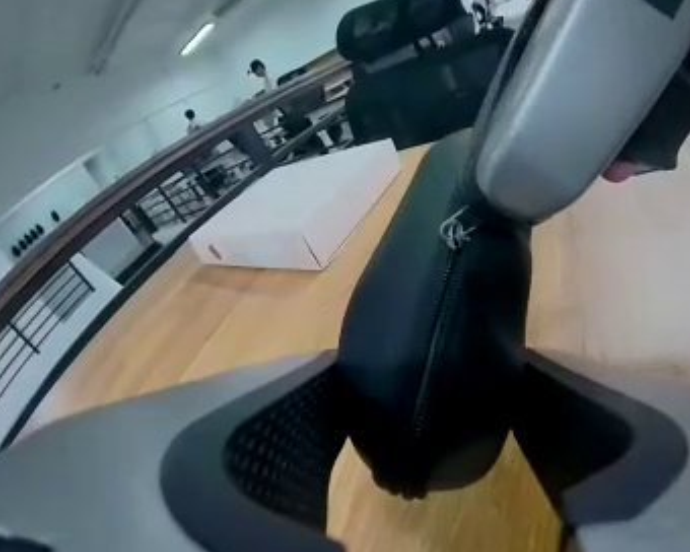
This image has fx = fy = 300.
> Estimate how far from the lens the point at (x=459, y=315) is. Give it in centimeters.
8.7
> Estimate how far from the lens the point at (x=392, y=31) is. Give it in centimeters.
55.6
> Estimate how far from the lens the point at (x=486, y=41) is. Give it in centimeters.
47.6
